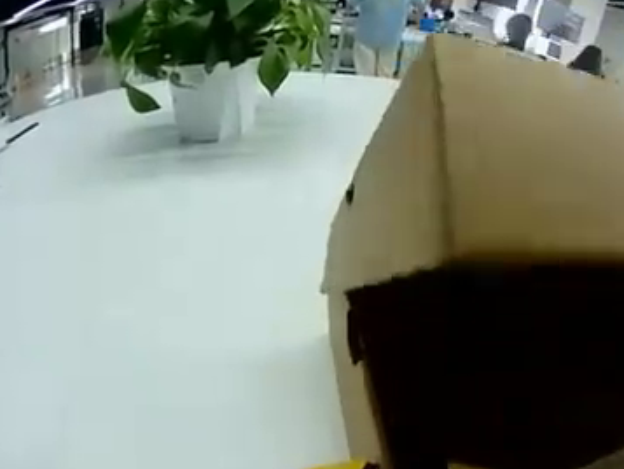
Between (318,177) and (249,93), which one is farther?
(249,93)

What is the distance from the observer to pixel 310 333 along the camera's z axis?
0.850 feet

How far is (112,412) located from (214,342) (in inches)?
3.63

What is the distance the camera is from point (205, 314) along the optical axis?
0.899 feet

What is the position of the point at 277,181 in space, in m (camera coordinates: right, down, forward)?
(-0.044, -0.065, 0.448)

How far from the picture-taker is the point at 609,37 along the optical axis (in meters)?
3.666

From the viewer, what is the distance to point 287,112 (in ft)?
2.224

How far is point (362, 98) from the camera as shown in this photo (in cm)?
78.9

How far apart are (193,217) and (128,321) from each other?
0.469 feet

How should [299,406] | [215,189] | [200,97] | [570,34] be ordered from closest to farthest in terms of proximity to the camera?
1. [299,406]
2. [215,189]
3. [200,97]
4. [570,34]

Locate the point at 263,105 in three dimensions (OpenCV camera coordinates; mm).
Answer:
(-110, -260, 719)

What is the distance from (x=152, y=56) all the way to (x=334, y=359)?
0.466m

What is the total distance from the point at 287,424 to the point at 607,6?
672.9cm

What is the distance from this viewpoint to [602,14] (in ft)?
12.001

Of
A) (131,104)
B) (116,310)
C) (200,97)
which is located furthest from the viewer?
(131,104)

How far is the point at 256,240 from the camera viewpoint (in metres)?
0.350

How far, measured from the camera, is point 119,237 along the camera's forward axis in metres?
0.360

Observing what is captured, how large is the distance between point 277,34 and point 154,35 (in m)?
0.175

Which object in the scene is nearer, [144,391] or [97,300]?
[144,391]

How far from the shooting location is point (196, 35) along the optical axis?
0.409 meters

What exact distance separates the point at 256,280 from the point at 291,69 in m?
0.337

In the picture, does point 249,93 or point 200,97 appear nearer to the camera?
point 200,97

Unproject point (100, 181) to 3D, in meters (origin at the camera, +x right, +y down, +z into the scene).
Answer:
(-0.313, -0.087, 0.471)
